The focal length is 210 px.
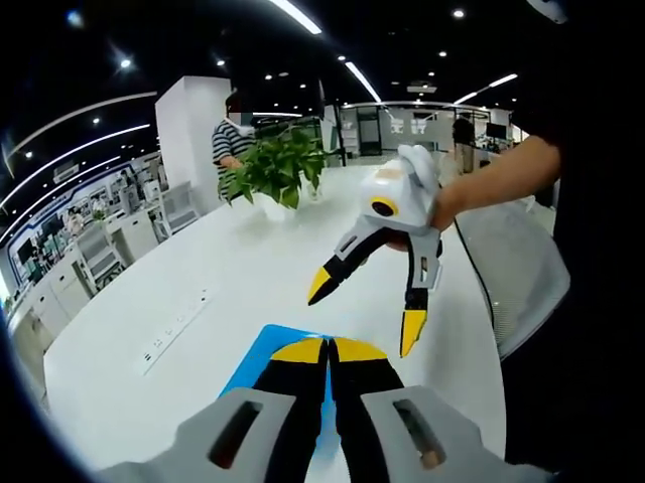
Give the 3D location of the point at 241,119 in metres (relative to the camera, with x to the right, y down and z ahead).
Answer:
(-0.659, -0.949, 1.346)

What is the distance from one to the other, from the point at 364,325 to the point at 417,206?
0.23 m

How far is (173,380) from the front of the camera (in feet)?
0.75

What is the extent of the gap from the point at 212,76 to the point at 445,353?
4.11 m

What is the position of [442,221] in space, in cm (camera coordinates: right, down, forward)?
(13.4, -2.4, 22.0)

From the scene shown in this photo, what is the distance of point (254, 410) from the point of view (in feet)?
0.16

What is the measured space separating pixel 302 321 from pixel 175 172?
11.416 ft

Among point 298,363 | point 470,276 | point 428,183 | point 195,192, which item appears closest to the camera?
point 298,363

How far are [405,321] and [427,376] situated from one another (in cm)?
12.9

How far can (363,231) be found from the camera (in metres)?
0.25

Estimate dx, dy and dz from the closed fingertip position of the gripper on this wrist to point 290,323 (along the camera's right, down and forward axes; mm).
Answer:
(-67, 84, 236)

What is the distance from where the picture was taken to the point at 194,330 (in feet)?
1.11

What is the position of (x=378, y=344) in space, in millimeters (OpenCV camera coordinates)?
(78, 156, 292)

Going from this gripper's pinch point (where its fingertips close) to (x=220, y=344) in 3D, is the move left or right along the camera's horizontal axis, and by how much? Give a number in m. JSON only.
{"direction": "left", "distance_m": 0.193}

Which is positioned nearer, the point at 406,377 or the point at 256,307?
the point at 406,377

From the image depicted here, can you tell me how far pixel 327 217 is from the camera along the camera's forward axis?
2.532 feet

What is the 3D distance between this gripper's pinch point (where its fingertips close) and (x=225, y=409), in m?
0.08

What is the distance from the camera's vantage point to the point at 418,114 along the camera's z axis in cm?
473.2

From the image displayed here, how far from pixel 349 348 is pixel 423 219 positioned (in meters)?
0.15

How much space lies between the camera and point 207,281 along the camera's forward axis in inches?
19.21

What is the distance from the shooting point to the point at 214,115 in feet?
8.48

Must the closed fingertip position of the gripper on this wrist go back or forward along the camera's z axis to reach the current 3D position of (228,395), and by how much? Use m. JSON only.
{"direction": "back", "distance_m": 0.066}

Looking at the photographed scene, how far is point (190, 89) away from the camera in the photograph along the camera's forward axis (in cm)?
205.9

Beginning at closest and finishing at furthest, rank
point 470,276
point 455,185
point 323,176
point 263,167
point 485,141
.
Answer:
1. point 455,185
2. point 470,276
3. point 263,167
4. point 323,176
5. point 485,141

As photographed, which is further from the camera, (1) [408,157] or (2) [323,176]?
(2) [323,176]

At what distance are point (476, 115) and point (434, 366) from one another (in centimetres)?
659.4

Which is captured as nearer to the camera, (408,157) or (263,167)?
(408,157)
